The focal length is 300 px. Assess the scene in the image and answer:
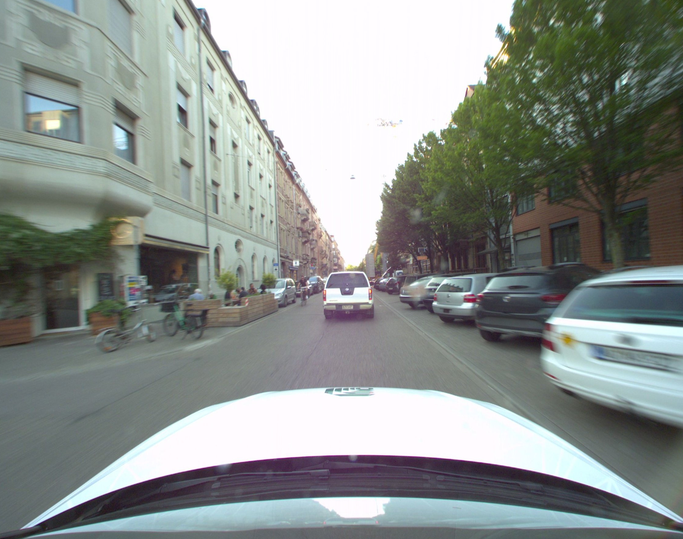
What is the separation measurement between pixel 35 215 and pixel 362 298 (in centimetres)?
966

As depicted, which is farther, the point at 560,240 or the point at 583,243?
the point at 560,240

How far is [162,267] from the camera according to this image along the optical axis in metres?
19.6

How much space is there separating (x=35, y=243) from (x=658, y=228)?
20.8m

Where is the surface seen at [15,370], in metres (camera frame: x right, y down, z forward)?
(-6.21, 1.89, 5.69)

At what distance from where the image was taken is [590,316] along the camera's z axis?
276 cm

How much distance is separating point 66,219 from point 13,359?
4100mm

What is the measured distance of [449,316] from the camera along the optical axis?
8338mm

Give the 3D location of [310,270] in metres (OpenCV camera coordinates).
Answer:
(-5.52, 0.15, 53.89)

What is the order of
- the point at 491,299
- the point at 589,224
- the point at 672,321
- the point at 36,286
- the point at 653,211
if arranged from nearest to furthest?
the point at 672,321 < the point at 491,299 < the point at 36,286 < the point at 653,211 < the point at 589,224

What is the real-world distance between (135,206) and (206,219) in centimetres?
602

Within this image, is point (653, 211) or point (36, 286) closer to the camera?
point (36, 286)

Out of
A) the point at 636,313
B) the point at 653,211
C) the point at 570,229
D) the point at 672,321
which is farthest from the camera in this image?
the point at 570,229

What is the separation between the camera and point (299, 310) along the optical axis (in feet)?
47.2

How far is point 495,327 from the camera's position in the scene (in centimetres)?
568

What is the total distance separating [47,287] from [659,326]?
13.5 meters

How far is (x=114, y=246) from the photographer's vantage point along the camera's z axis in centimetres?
982

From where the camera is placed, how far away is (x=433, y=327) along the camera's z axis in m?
8.21

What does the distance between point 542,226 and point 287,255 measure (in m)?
24.2

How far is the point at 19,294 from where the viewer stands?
821 centimetres

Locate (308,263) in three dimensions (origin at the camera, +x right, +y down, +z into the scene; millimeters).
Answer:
(-5308, -990, 48826)

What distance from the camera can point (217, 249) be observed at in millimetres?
18069

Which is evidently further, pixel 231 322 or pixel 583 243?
pixel 583 243
